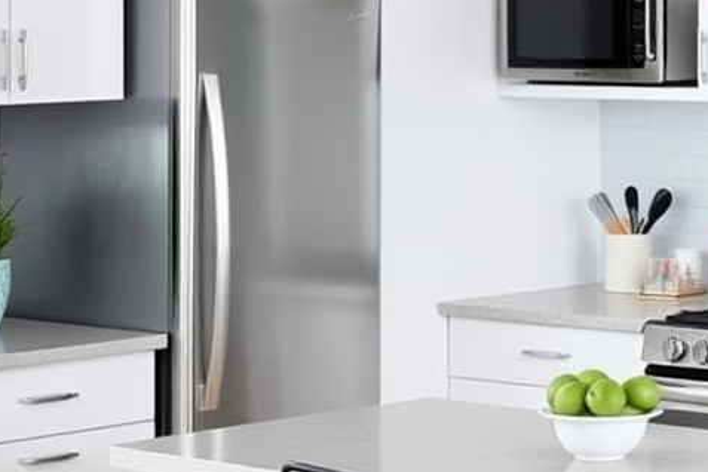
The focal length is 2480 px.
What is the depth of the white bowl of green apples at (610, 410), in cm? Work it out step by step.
Edge pixels: (544, 406), (661, 406)
Physical size ≈ 18.9 cm
Size in pixels = 661 − 544 = 117 px
Distance from the camera = focal length × physical size / size in pixels = 2480 × 18.9 / 117 = 400.6 cm
